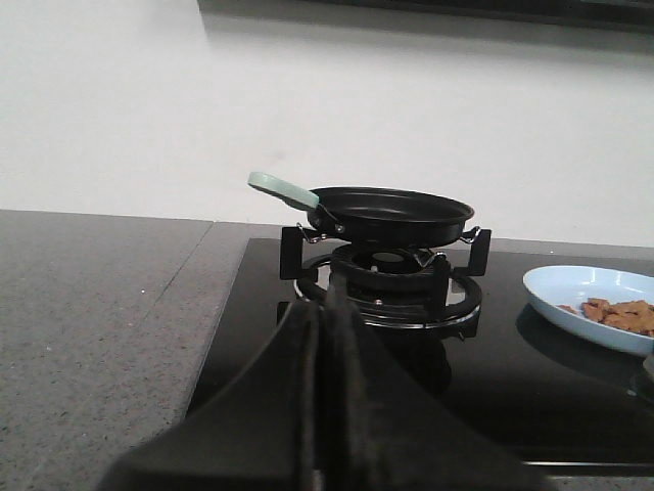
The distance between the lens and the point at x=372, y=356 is 3.6 inches.
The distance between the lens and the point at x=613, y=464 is 10.4 inches.
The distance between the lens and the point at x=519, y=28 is 27.2 inches.
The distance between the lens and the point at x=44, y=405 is 11.3 inches.
